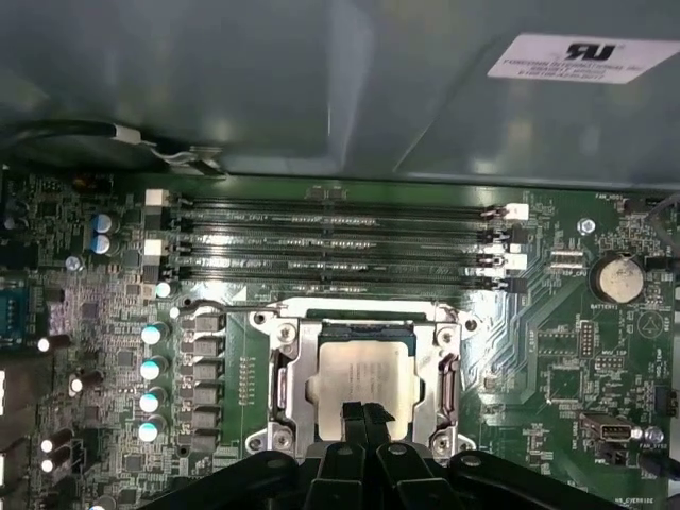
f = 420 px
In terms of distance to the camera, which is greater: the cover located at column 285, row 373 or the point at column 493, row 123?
cover located at column 285, row 373
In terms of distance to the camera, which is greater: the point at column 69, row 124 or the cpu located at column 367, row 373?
cpu located at column 367, row 373
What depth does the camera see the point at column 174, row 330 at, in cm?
18.5
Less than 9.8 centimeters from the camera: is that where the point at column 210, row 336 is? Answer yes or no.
no
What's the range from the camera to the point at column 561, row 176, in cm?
17.8
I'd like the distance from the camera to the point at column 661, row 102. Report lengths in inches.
3.8
